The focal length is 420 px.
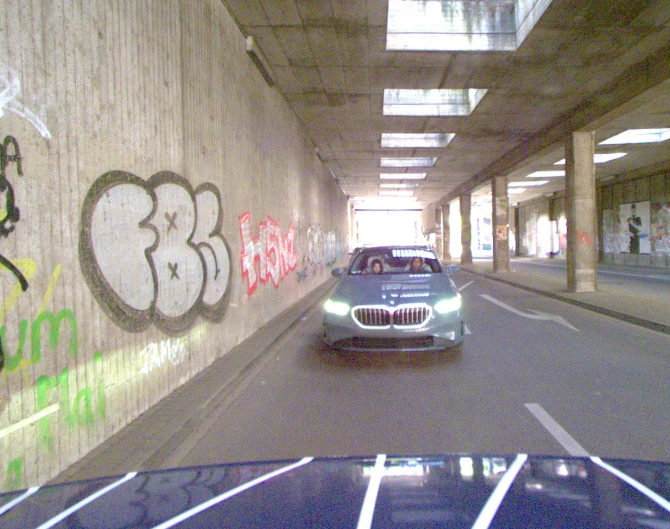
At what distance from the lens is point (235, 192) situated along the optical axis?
6418mm

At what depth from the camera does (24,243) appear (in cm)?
276

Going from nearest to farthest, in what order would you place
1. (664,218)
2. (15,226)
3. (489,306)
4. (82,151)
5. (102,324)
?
(15,226) < (82,151) < (102,324) < (489,306) < (664,218)

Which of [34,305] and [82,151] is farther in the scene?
[82,151]

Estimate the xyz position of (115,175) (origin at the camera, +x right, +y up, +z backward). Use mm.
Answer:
(-1761, 736, -3603)

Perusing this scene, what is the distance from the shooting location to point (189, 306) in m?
4.91

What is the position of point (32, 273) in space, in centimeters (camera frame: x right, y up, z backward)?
(-184, -5, -282)

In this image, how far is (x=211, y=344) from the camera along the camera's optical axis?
5.49 m

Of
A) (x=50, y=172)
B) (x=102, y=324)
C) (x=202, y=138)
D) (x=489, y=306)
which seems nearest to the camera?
(x=50, y=172)

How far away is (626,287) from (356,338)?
11652mm

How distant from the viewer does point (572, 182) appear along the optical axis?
9846 millimetres

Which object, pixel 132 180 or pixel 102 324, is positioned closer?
pixel 102 324

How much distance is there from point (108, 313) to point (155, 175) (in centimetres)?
141

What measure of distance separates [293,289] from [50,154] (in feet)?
25.5

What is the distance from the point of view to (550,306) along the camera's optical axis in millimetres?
9529

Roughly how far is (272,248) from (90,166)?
207 inches

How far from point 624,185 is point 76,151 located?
25.0 m

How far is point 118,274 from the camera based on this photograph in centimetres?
366

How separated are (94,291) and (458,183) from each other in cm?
2160

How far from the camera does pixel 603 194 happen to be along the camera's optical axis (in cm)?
2277

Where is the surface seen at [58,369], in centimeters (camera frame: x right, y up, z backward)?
(-180, -69, -303)

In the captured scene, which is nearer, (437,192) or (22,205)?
(22,205)

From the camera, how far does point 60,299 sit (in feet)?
9.97
